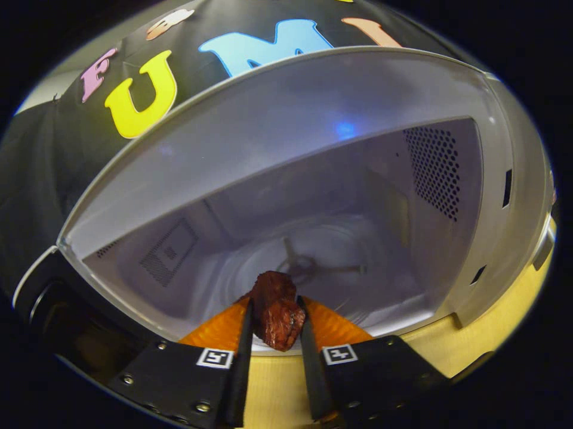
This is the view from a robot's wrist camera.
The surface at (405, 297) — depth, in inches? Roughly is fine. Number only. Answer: 6
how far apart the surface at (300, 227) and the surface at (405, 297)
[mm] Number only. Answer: 198
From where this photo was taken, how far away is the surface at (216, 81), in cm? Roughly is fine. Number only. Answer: 36
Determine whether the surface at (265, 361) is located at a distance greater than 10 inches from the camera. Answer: No.
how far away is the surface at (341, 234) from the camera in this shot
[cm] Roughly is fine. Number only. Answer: 26
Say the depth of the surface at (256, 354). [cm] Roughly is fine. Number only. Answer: 16
